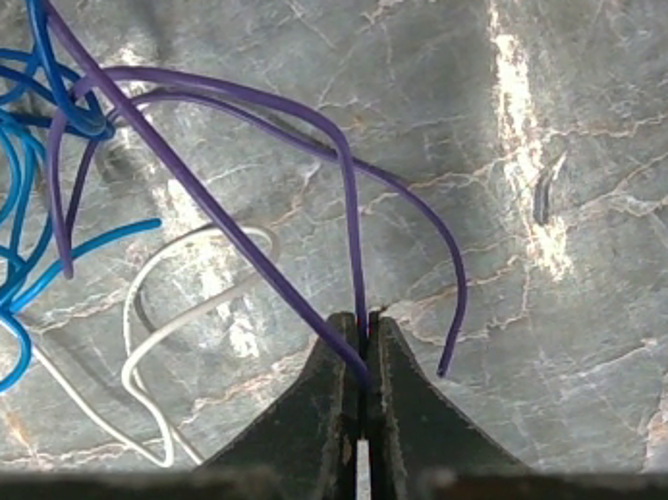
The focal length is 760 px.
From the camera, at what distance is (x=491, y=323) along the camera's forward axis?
18.1 centimetres

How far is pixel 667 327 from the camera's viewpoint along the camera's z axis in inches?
6.97

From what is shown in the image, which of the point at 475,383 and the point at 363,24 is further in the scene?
the point at 475,383

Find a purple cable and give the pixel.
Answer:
(242, 97)

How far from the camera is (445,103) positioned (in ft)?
0.534

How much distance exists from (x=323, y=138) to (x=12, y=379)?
3.87 inches

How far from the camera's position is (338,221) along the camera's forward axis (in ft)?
0.575

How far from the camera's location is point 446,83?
0.529 feet

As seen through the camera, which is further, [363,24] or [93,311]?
[93,311]

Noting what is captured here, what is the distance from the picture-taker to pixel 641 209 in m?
0.167

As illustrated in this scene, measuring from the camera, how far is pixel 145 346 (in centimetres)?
19.2

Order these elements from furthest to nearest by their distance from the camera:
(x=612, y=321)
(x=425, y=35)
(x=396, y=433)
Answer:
(x=612, y=321)
(x=425, y=35)
(x=396, y=433)

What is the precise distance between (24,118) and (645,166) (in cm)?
13.8

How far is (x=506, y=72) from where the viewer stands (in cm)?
15.9

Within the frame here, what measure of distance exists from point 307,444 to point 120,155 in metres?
0.108

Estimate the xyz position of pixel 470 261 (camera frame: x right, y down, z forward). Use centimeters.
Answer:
(3.2, 0.3, 17.6)

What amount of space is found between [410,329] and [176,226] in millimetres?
61

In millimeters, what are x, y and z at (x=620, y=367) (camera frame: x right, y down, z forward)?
(71, 29, 182)
